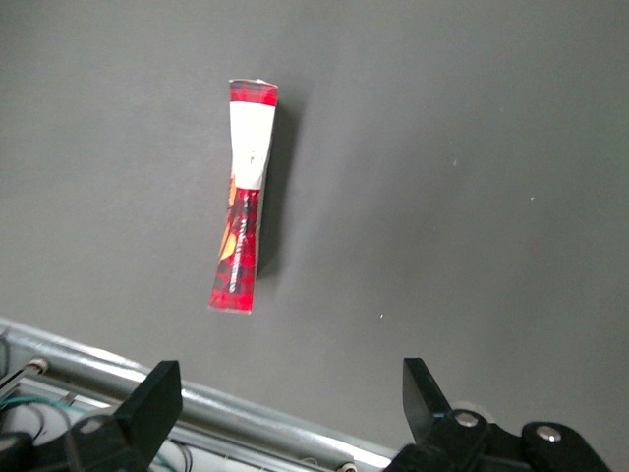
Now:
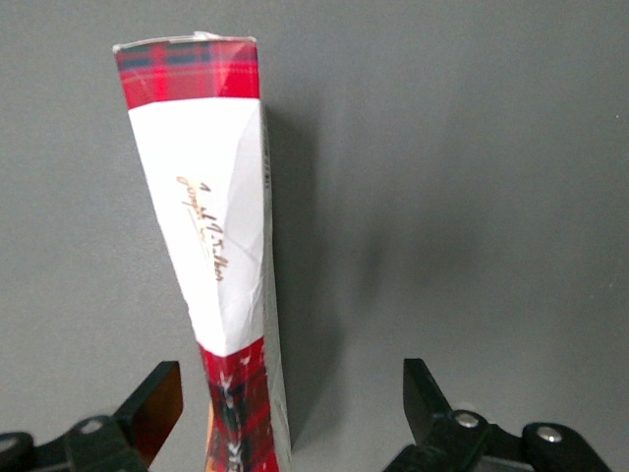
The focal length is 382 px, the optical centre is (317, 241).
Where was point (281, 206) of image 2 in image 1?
[275, 152]
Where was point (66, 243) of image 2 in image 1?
[167, 147]
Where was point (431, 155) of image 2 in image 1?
[354, 142]
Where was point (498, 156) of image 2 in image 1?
[388, 150]
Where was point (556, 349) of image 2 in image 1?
[401, 255]
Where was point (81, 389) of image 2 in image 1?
[158, 223]
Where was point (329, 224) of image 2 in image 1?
[297, 166]
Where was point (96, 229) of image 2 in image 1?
[183, 144]
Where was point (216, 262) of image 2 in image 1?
[251, 157]
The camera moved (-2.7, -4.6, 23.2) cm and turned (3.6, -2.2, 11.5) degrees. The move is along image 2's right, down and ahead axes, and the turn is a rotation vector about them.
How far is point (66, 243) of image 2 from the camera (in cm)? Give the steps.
Same point in image 1: (167, 147)
Lens distortion: small
Without the rotation = (167, 147) rotated by (-3.6, 2.2, -11.5) degrees = (172, 202)
Disparity in x = 172 - 66 = 106 px
Pixels from centre = 172 - 317 = -145 px
Depth = (focal length * move right - pixels from centre * move ahead) / disparity = (382 * (-2.7) - (-145) * 23.2) / 106 = (-1031.4 - (-3364)) / 106 = 2332.6 / 106 = 22.0 cm
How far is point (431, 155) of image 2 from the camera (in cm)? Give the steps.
Same point in image 1: (354, 142)
Lens distortion: small
Without the rotation = (354, 142) rotated by (-3.6, 2.2, -11.5) degrees = (350, 160)
Disparity in x = 350 - 431 = -81 px
Pixels from centre = 350 - 317 = 33 px
Depth = (focal length * move right - pixels from centre * move ahead) / disparity = (382 * (-2.7) - 33 * 23.2) / (-81) = (-1031.4 - 765.6) / (-81) = -1797 / (-81) = 22.2 cm
